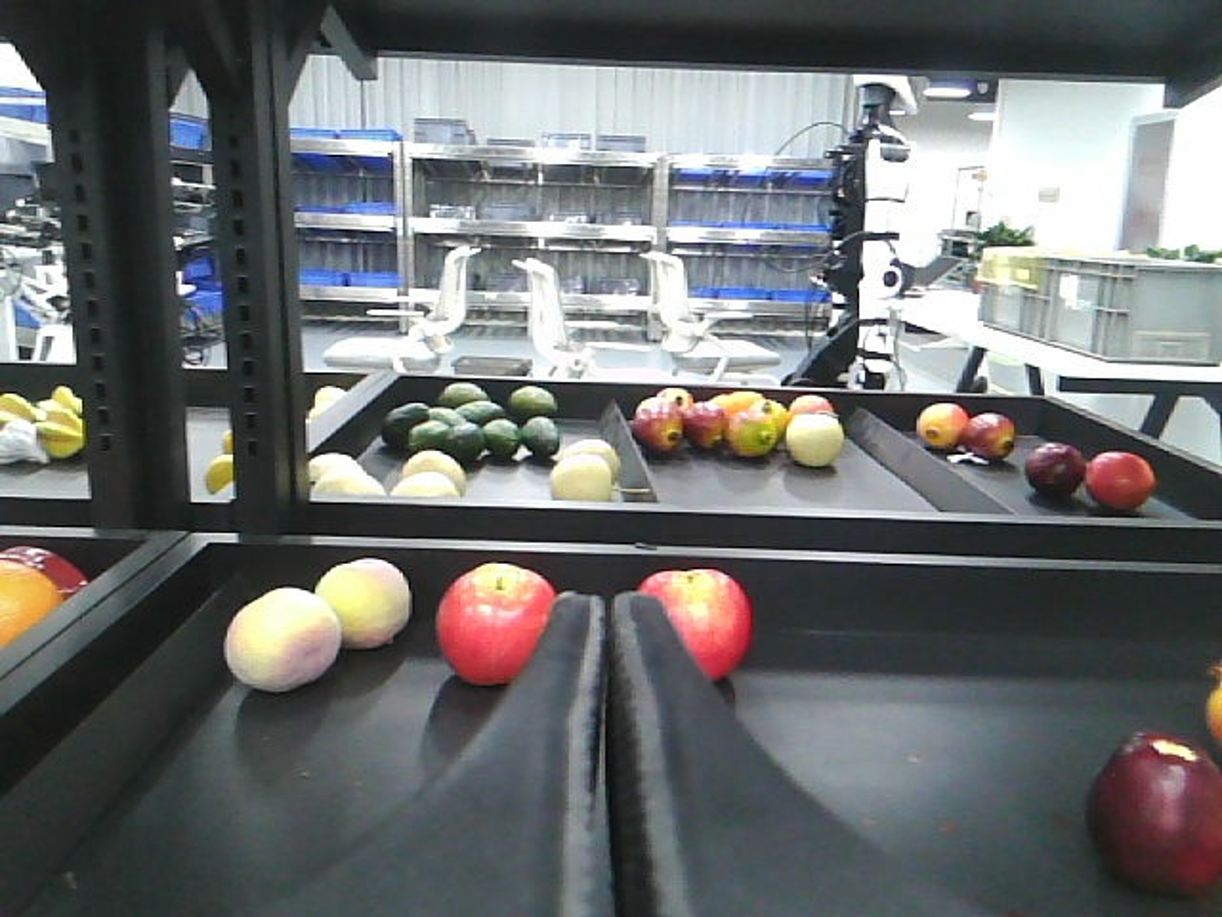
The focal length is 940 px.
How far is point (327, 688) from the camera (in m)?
0.733
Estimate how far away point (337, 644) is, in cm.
73.3
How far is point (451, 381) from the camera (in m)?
1.630
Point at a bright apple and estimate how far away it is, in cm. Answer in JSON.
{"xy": [493, 610], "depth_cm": 71.5}
